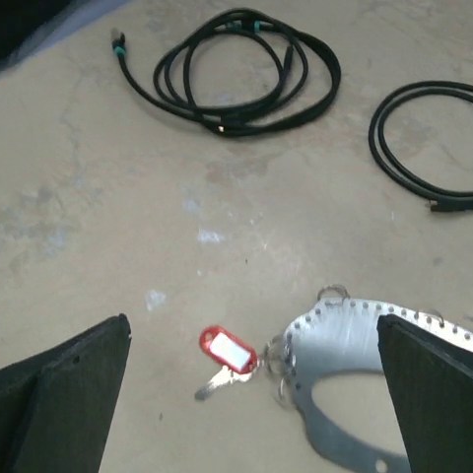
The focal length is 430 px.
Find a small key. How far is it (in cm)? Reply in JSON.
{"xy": [226, 376], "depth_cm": 31.5}
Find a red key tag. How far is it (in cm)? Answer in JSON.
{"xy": [226, 349], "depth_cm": 32.3}
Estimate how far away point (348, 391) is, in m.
0.307
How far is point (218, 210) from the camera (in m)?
0.382
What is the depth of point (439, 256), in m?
0.353
